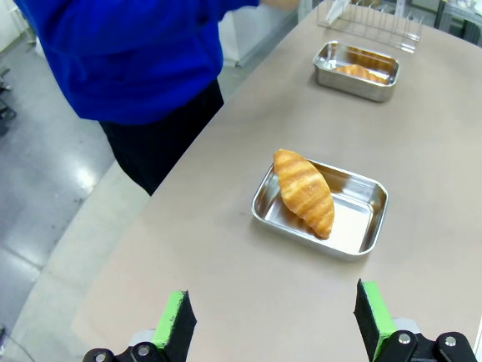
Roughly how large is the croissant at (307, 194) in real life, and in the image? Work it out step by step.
Actual size ≈ 12.3 cm
Opposite edges: (274, 161), (333, 219)
Size in the image = √((333 - 274)² + (219 - 161)²) = 83 px
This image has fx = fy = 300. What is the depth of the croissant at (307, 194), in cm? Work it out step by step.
Distance from the camera = focal length × actual size / size in the image = 300 × 12.3 / 83 = 44.5 cm
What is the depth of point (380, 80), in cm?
60.3
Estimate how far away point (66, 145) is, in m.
1.932
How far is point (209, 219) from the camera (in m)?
0.489
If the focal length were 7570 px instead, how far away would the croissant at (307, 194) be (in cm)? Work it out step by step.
Distance from the camera = focal length × actual size / size in the image = 7570 × 12.3 / 83 = 1121.8 cm
